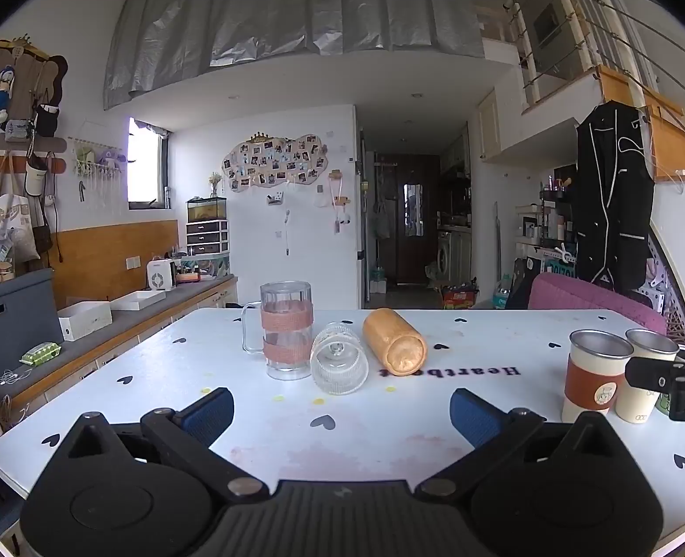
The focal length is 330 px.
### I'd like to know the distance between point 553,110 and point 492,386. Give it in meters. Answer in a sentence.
Measured in 3D, the distance from point 553,110 to point 492,386 is 1.42 m.

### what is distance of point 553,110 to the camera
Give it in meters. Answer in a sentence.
Point 553,110 appears at a camera distance of 1.13 m.

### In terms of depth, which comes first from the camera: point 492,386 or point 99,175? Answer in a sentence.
In the depth comparison of point 492,386 and point 99,175, the closer one is point 492,386.

